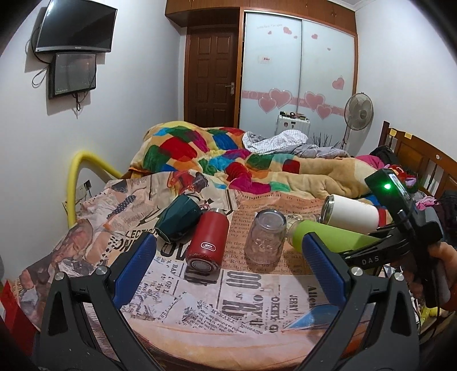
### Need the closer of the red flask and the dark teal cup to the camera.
the red flask

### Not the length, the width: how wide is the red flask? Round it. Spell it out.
six centimetres

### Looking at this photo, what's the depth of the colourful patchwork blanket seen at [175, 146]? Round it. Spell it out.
seventy-six centimetres

